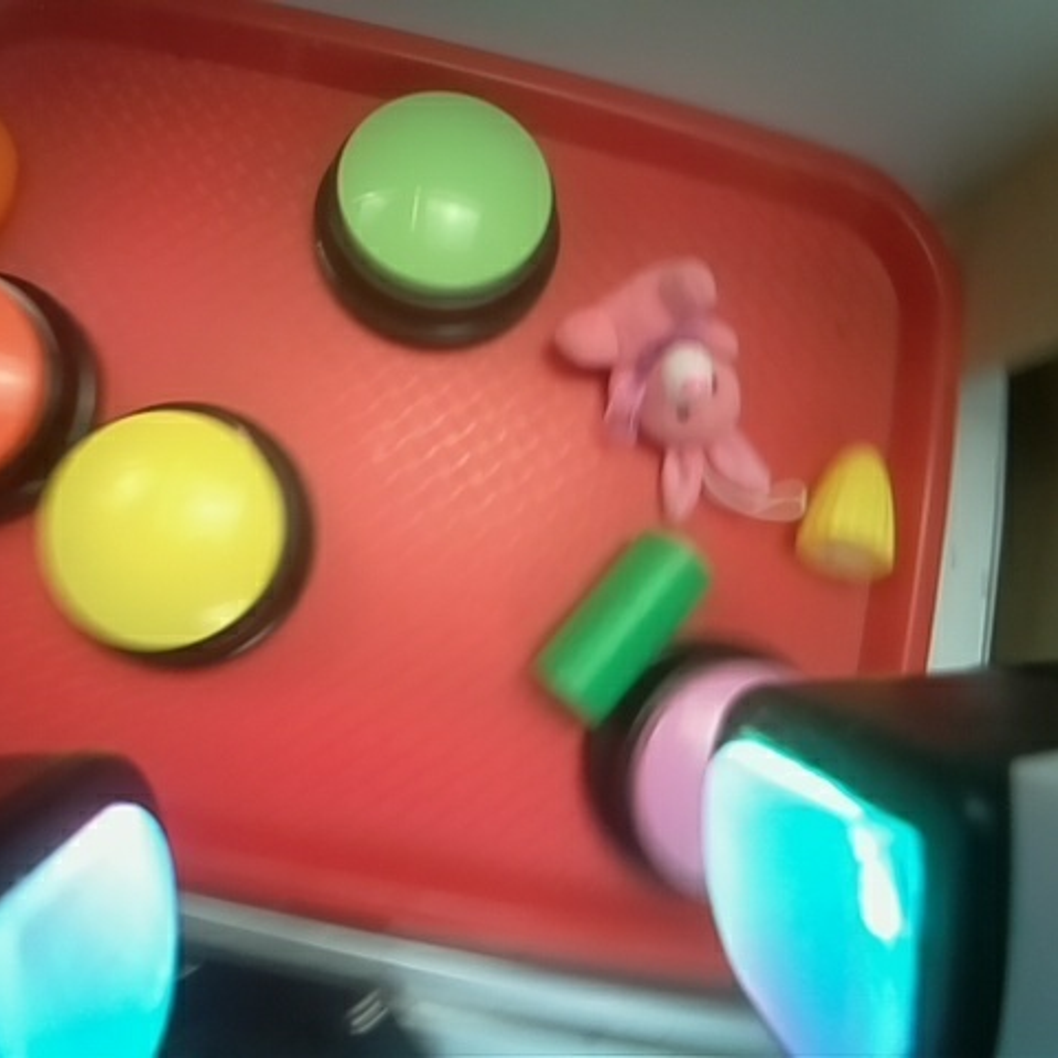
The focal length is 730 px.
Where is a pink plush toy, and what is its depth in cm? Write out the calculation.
Location: (664, 342)
Opposite edges: (623, 284), (719, 504)
Apparent span = √((719 - 623)² + (504 - 284)²) = 240 px
Physical span ≈ 8.6 cm
Distance = focal length × physical span / apparent span = 730 × 8.6 / 240 = 26.2 cm
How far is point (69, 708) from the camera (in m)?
0.24
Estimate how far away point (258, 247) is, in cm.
26.1
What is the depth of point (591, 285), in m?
0.27
